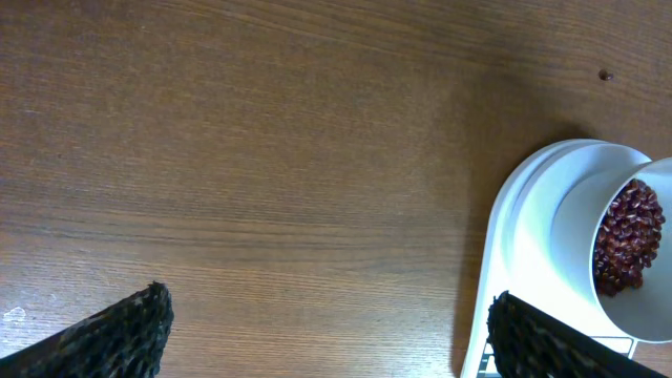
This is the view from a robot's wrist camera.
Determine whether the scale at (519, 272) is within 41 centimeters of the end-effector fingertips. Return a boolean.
true

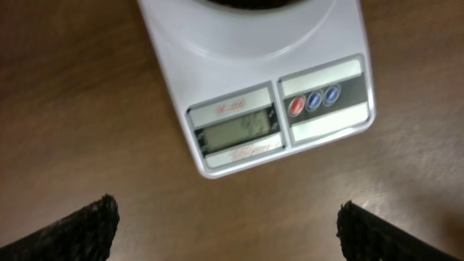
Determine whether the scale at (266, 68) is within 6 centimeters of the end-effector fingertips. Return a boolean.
false

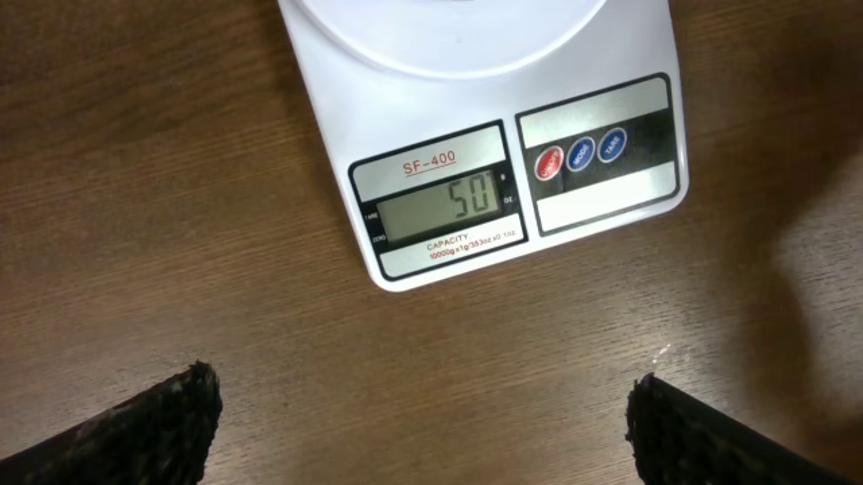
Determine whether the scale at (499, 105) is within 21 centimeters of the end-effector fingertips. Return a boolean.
true

